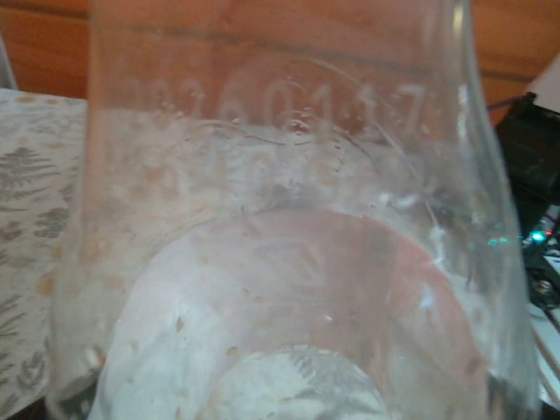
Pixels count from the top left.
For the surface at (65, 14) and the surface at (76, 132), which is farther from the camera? The surface at (65, 14) sits farther back.
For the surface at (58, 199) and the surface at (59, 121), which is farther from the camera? The surface at (59, 121) sits farther back.
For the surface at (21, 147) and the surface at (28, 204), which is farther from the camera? The surface at (21, 147) sits farther back.
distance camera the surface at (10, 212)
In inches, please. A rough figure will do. Approximately 13 inches.
